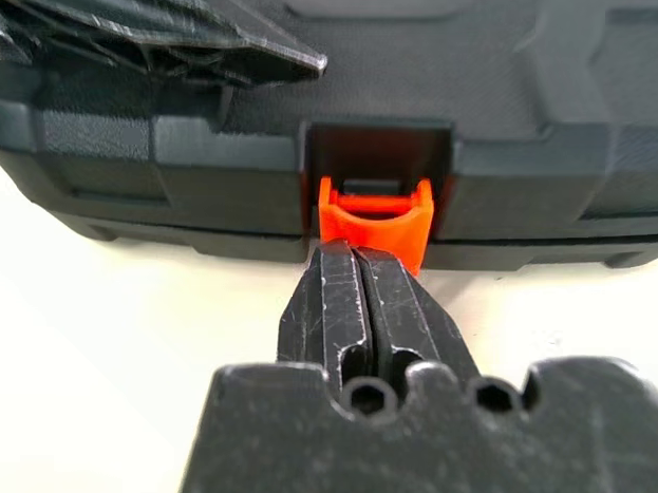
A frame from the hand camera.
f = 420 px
Input: Report the point-to-point distance between point column 645, row 275 and the orange latch at column 373, row 217. Answer in a sentence.
Output: Between point column 645, row 275 and the orange latch at column 373, row 217, the distance is 113 millimeters.
Input: How far is the orange latch at column 373, row 217 from me, looking through this camera? Answer in a sentence.
Output: The scene depth at the orange latch at column 373, row 217 is 100 millimeters.
Input: Looking at this photo, what's the depth of point column 645, row 275? Answer in a sentence.
Output: The distance between the lens and point column 645, row 275 is 148 millimeters.
Input: What depth would a depth sensor at the camera report for point column 597, row 220? Answer in a sentence.
Output: From the viewpoint of this photo, point column 597, row 220 is 110 millimeters away.
Input: What's the camera-distance offset of point column 54, row 276 beyond point column 114, row 40? Answer in a sentence.
Output: How much farther point column 54, row 276 is than point column 114, row 40 from the camera: 49 millimeters.
